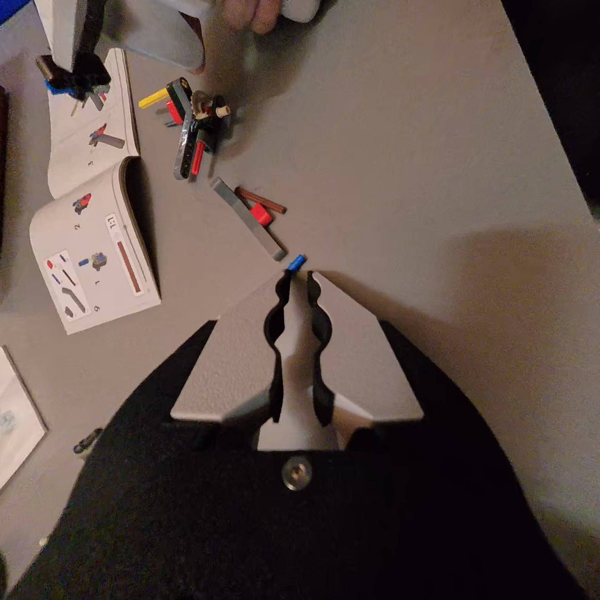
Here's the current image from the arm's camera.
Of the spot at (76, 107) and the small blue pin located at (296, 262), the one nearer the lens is the small blue pin located at (296, 262).
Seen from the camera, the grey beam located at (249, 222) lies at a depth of 6.5 inches.
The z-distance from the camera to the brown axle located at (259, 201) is 6.5 inches.
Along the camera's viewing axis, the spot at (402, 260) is 5.5 inches out.
